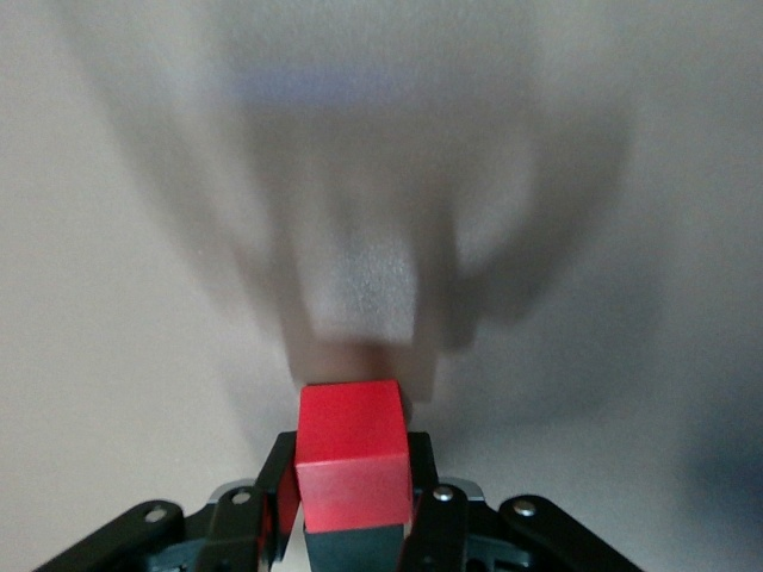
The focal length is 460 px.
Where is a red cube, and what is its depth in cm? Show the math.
Location: (351, 461)
Edge pixels: (345, 384), (358, 528)
Apparent span = sqrt((358 - 345)^2 + (528 - 384)^2) = 145 px
True span: about 4.6 cm
Distance from the camera = focal length * true span / apparent span = 460 * 4.6 / 145 = 14.6 cm
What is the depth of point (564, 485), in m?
0.189
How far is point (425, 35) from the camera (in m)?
0.116
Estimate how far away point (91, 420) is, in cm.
18.6
